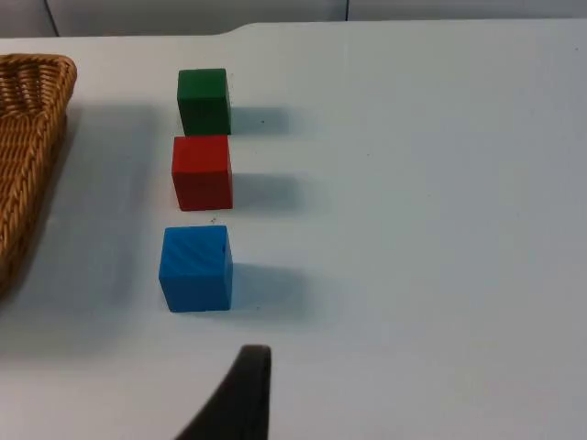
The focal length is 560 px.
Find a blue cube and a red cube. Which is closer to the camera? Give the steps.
Blue cube: at (196, 268), depth: about 41.8 cm
Red cube: at (202, 171), depth: about 49.1 cm
Depths: 41.8 < 49.1
Closer to the camera: blue cube
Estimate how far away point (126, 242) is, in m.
0.502
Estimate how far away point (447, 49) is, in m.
0.707
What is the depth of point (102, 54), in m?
0.710
